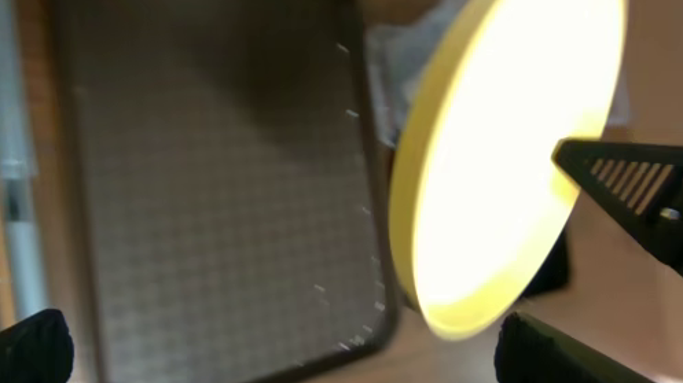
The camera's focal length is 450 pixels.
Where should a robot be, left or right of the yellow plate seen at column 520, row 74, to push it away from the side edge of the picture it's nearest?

right

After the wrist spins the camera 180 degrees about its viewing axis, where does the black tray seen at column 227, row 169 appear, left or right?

right

